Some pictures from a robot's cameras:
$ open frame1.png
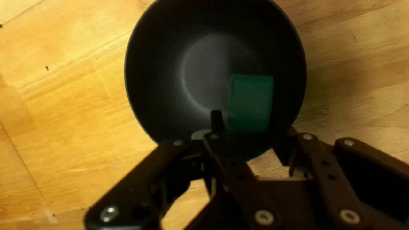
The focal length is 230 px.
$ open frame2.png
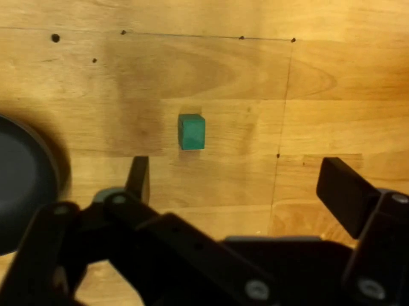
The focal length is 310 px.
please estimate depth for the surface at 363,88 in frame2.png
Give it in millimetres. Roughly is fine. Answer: The depth is 444 mm.
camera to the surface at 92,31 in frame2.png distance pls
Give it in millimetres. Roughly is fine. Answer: It's about 358 mm away.
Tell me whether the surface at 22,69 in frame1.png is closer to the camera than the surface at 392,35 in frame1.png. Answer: No
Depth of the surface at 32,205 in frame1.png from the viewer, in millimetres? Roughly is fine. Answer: It's about 427 mm away.
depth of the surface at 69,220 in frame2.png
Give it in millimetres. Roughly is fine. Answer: Roughly 96 mm from the viewpoint.
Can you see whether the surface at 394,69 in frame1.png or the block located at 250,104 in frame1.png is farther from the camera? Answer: That would be the surface at 394,69 in frame1.png.
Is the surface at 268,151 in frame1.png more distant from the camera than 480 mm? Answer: No
